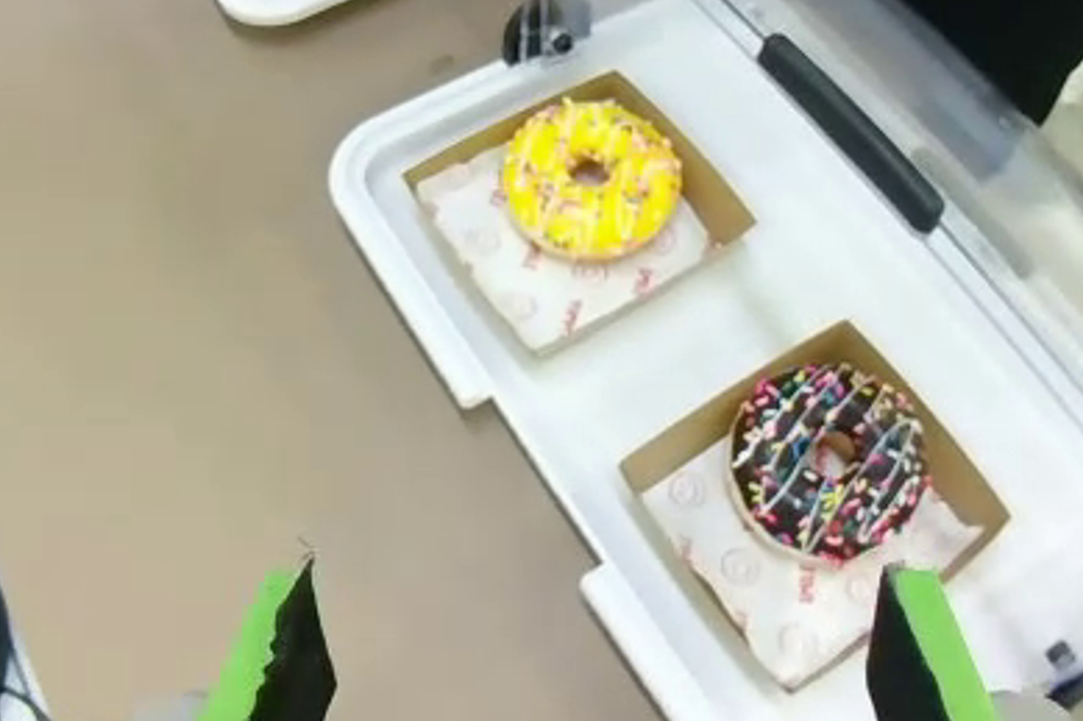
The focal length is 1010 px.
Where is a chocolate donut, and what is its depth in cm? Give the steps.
Pixel: (828, 444)
Opposite edges: (821, 364), (836, 564)
Span in the image = sqrt((836 - 821)**2 + (564 - 364)**2) = 201 px
True span ~ 9.4 cm
Distance from the camera = focal length * true span / span in the image = 1010 * 9.4 / 201 = 47.2 cm
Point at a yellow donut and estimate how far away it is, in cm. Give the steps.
Pixel: (591, 179)
Opposite edges: (502, 180), (680, 180)
Span in the image = 680 - 502 = 178 px
True span ~ 9.4 cm
Distance from the camera = focal length * true span / span in the image = 1010 * 9.4 / 178 = 53.3 cm
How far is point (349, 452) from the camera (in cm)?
48.4
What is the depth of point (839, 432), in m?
0.450
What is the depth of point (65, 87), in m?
0.594
